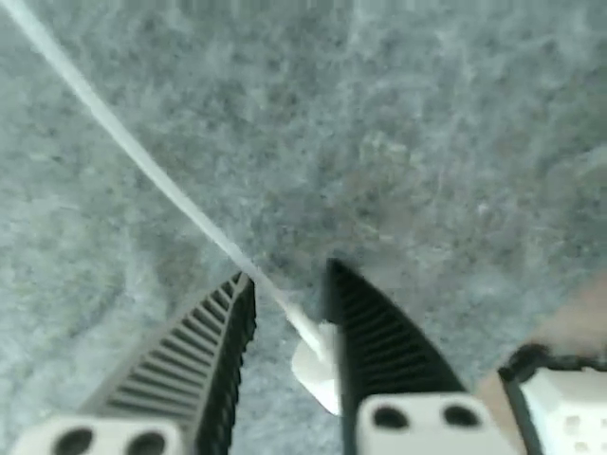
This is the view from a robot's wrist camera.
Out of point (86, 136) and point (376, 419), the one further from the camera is point (86, 136).
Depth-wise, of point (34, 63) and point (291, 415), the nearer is point (34, 63).
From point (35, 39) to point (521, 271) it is 15.5 cm.
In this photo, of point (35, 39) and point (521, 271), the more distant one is point (521, 271).
